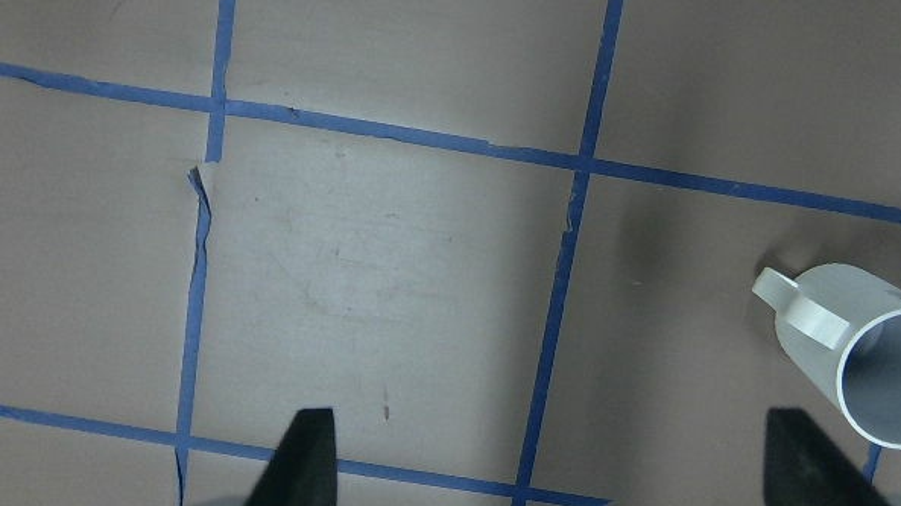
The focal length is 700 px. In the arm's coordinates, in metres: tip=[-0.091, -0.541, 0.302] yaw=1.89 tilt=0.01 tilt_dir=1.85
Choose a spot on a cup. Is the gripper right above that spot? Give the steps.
Cup: pixel (889, 356)
Going straight down, the gripper lands at: (508, 207)
Gap right in the image ~ 0.244 m
Gap up in the image ~ -0.101 m
Image right, in the arm's axes = (cos(yaw), sin(yaw)) = (cos(1.89), sin(1.89)) = (-0.314, 0.949)
Image up, in the arm's axes = (-sin(yaw), cos(yaw)) = (-0.949, -0.314)
Move = gap right * image right + gap up * image up = 0.244 * (-0.314, 0.949) + (-0.101) * (-0.949, -0.314) = (0.019, 0.263) m
Goal = tip + move = (-0.091, -0.541) + (0.019, 0.263) = (-0.072, -0.278) m
Length of the move = sqrt(0.019**2 + 0.263**2) = 0.264 m
Lined up (within 0.02 m)? 0.264 >= 0.02, so no
